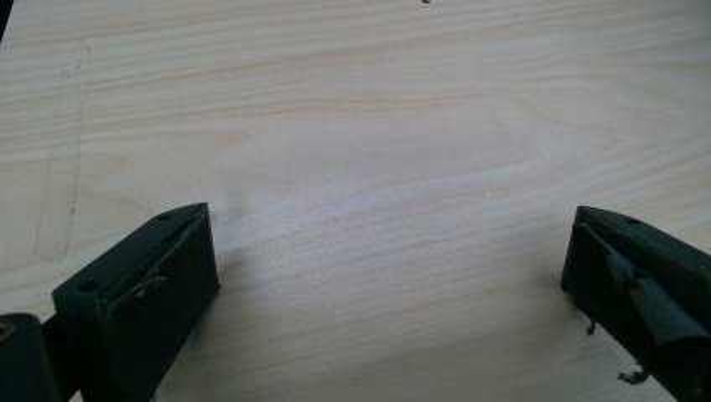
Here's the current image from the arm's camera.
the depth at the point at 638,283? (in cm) 6.5cm
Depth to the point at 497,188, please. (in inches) 4.4in
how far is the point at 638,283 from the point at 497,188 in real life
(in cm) 5.0cm
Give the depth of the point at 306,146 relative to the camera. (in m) 0.117m
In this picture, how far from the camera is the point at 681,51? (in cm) 13.5cm
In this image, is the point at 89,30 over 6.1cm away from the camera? yes
